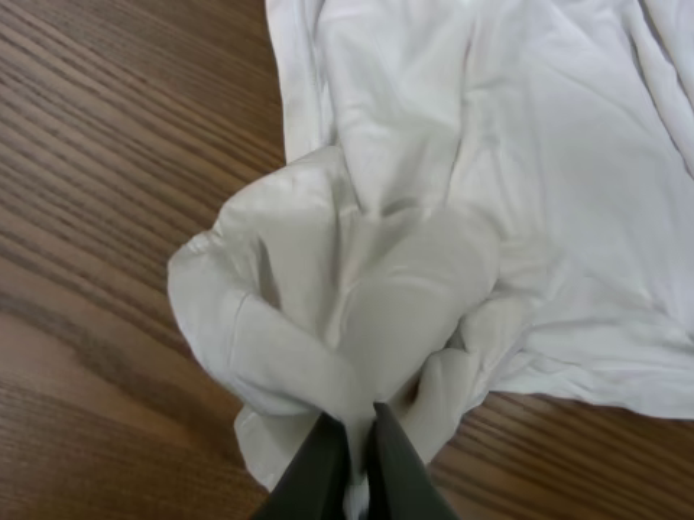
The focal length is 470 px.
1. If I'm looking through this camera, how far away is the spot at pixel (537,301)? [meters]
0.257
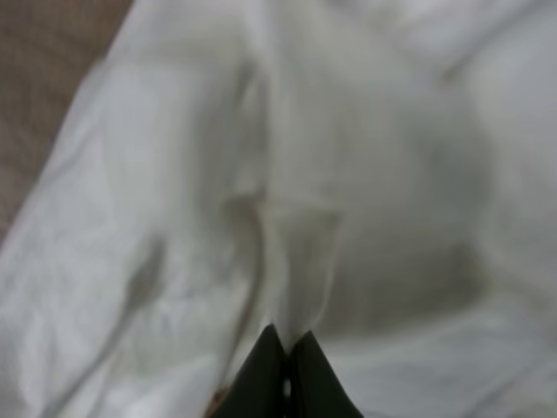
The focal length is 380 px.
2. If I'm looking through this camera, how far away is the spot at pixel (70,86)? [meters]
0.103
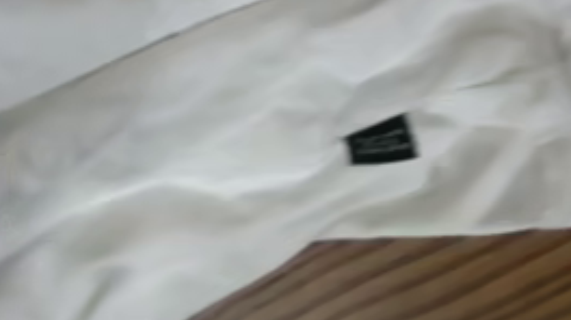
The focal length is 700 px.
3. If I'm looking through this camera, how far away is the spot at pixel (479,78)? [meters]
0.158
